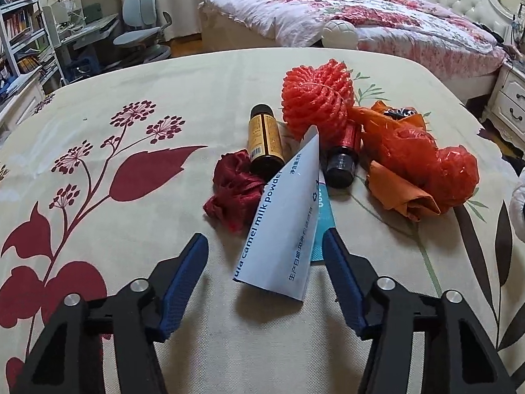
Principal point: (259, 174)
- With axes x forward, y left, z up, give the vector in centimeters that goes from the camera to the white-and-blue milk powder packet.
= (11.4, -1.1, -2.2)
